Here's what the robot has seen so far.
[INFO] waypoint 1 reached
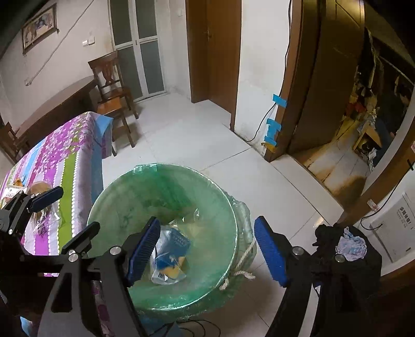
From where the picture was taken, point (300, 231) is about 875 millimeters away.
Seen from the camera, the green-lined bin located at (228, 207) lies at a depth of 230 millimeters.
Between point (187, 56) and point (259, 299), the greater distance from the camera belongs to point (187, 56).
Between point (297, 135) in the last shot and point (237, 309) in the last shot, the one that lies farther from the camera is point (297, 135) in the last shot.
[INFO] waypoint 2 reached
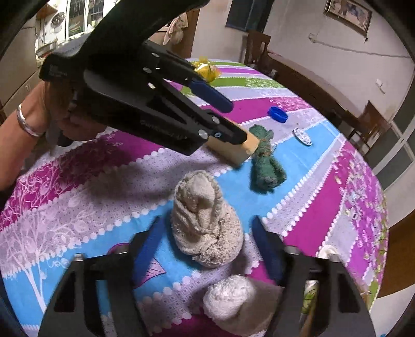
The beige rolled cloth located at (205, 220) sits 96 millimeters from the camera.
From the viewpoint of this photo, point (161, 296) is 90 millimeters away.
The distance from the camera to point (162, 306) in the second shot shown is 85 millimeters.
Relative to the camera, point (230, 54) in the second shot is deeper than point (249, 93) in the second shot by 1119 millimeters.
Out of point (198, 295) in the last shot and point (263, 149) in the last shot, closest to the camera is point (198, 295) in the last shot.
